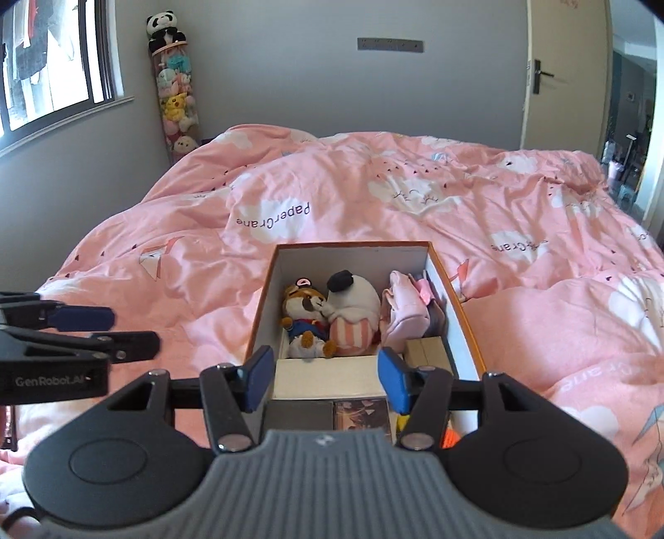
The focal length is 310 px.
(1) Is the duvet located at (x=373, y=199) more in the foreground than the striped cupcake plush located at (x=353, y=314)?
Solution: No.
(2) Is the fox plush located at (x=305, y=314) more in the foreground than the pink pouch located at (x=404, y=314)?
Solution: No.
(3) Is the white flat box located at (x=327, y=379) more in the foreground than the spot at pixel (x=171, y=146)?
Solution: Yes.
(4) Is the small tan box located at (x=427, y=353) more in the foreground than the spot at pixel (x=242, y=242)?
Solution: Yes.
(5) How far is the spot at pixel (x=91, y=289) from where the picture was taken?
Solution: About 0.394 metres.
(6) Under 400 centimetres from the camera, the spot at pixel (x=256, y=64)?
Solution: Yes.
